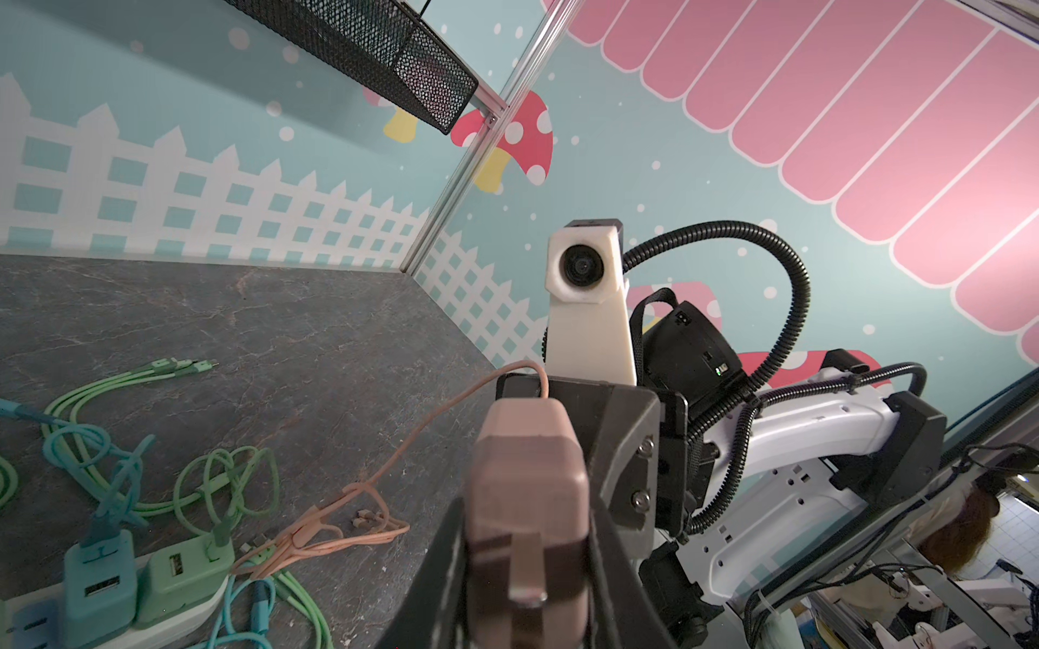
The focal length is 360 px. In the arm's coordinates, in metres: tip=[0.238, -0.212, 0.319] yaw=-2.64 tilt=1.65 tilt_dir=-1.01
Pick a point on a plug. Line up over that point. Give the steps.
Plug: pixel (185, 571)
Going straight down, the gripper lands: below the picture
Error right in the picture ≈ -0.090 m
Error up in the picture ≈ 0.090 m
Picture right, in the arm's axes = (cos(yaw), sin(yaw)) = (cos(-2.64), sin(-2.64)) = (-0.877, -0.481)
Picture up, in the arm's axes = (-sin(yaw), cos(yaw)) = (0.481, -0.877)
Move = error right × picture right + error up × picture up = -0.090 × (-0.877, -0.481) + 0.090 × (0.481, -0.877) = (0.122, -0.036) m
Target = tip + move = (0.238, -0.212) + (0.122, -0.036) = (0.360, -0.248) m
Distance to move = √(0.122² + (-0.036)²) = 0.127 m
Lined up before moving (within 0.02 m)? 0.127 ≥ 0.02, so no
